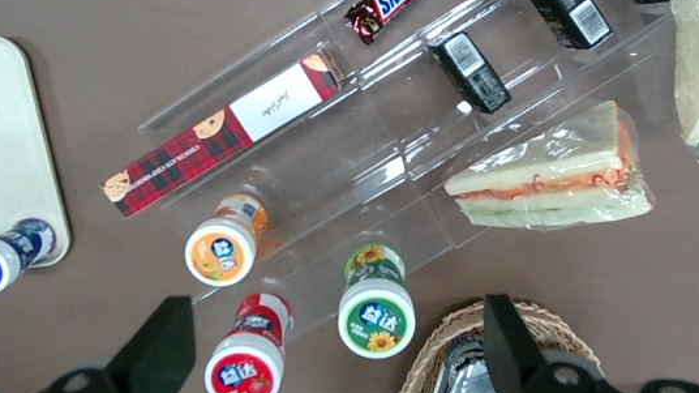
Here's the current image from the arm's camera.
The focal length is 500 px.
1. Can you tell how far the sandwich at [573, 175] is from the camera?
In camera coordinates, the sandwich at [573, 175] has a depth of 32.9 centimeters.
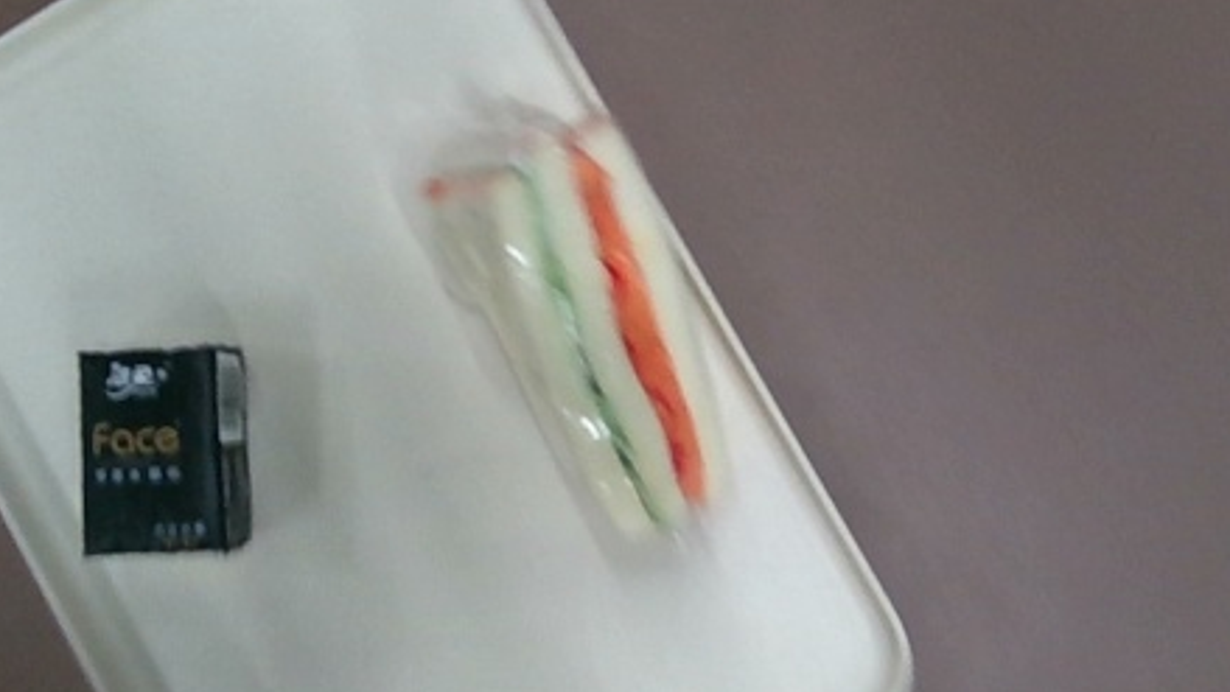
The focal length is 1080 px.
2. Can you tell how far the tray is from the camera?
In camera coordinates, the tray has a depth of 39.6 centimeters.
